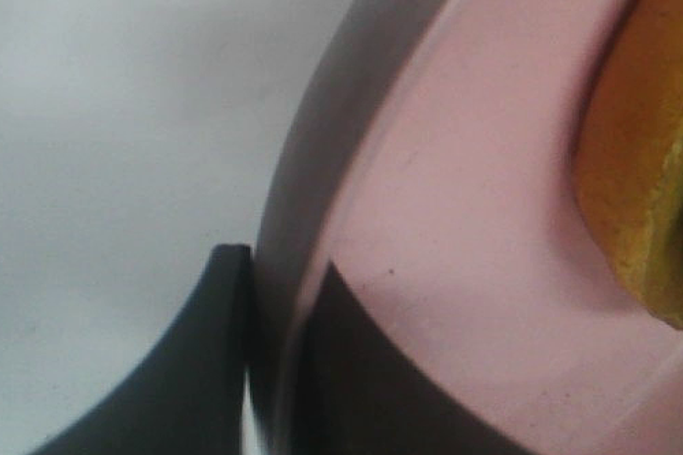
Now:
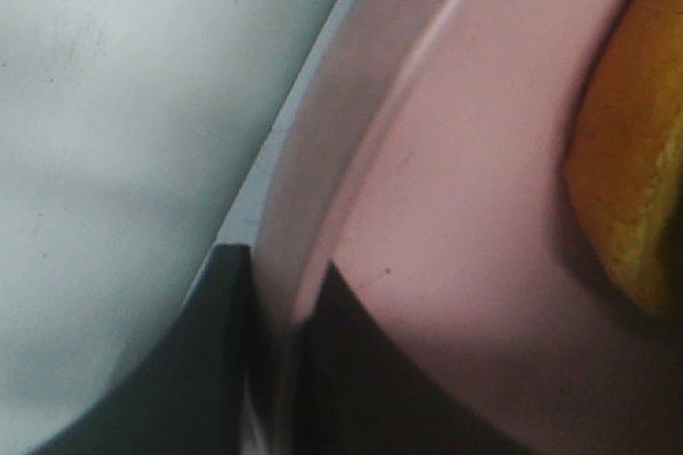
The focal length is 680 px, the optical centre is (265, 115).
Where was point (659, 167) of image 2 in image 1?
moved
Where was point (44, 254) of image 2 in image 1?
out of view
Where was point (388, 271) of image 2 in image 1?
moved
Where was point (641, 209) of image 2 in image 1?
moved
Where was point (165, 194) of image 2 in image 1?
out of view
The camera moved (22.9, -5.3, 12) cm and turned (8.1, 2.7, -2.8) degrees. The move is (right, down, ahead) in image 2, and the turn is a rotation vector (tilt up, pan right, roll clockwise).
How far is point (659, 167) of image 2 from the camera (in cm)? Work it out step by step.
In image 1: it moved, so can't triangulate
Estimated depth ≈ 12.1 cm
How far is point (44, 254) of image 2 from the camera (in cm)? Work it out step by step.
In image 1: out of view, so can't triangulate
Estimated depth ≈ 19.7 cm
